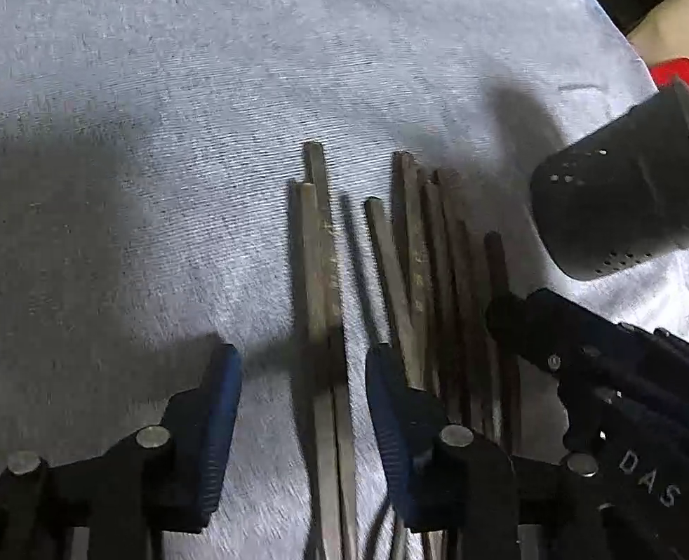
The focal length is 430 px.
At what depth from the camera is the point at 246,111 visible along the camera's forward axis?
0.152 metres

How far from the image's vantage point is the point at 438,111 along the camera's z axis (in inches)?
7.79

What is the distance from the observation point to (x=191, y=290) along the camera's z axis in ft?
0.424

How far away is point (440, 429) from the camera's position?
0.285ft

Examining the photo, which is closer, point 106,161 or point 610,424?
point 610,424

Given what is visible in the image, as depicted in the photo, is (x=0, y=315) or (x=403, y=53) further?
(x=403, y=53)

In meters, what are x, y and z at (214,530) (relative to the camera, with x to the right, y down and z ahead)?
(-0.038, 0.079, 0.114)

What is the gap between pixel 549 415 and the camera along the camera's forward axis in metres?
0.187

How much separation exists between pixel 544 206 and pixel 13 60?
0.247m

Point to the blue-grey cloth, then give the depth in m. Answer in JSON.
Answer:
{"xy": [88, 44], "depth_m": 0.128}

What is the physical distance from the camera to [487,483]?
69 millimetres

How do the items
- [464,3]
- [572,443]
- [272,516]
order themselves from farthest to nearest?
[464,3], [272,516], [572,443]

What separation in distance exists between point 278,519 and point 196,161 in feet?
0.406

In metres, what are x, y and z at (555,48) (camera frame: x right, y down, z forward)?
(0.182, -0.186, 0.290)

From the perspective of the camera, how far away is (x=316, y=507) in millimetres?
129

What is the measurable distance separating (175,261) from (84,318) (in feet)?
0.113

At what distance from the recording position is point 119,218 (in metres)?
0.123

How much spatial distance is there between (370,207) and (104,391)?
11.4 centimetres
